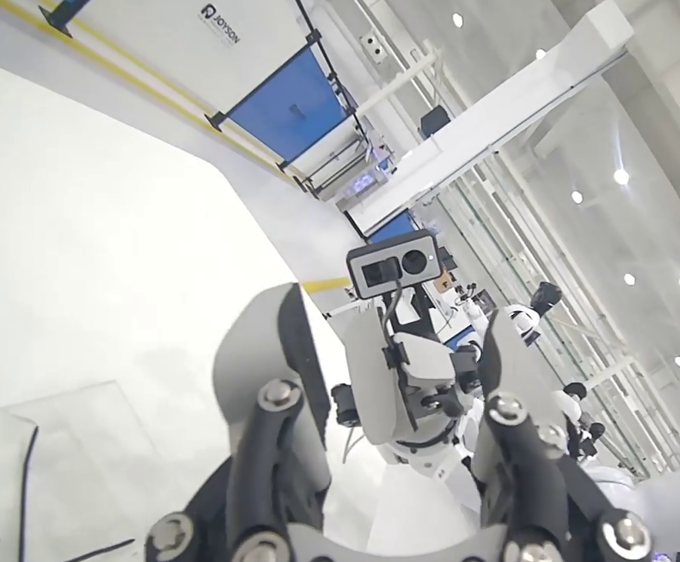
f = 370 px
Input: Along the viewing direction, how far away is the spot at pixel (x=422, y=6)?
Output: It's roughly 5.27 m from the lens.
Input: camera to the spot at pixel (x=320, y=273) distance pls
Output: Its depth is about 3.37 m.
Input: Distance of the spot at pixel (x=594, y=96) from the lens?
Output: 4.01 m or so.
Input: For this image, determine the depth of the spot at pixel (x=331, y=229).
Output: 4.96 m, roughly.
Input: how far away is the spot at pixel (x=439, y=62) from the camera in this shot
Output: Around 5.30 m.
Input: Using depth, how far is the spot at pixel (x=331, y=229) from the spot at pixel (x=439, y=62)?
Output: My estimate is 2.89 m.
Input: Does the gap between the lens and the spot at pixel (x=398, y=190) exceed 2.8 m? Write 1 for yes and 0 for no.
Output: 1
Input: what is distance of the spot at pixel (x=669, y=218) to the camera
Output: Roughly 3.79 m.
